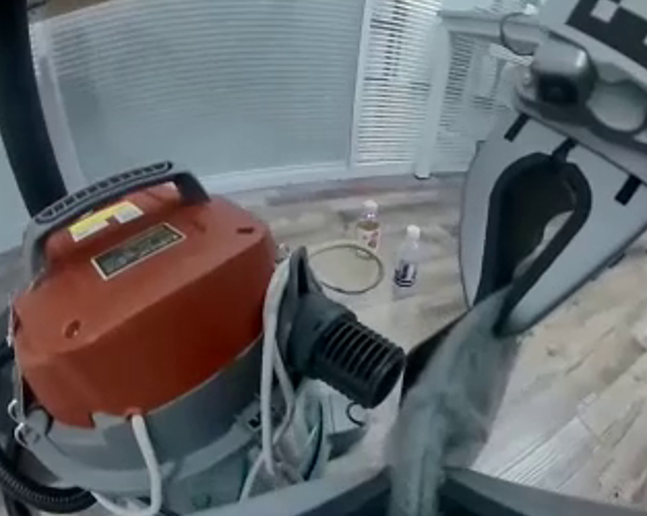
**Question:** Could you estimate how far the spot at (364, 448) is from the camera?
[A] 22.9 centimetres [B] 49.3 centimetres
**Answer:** [B] 49.3 centimetres

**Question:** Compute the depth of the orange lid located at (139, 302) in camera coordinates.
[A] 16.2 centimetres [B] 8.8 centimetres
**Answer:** [A] 16.2 centimetres

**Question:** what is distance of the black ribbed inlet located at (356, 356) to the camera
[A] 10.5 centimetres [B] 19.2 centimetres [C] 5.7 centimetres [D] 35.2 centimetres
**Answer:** [B] 19.2 centimetres

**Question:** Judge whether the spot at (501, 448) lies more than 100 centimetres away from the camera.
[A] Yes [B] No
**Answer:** [B] No

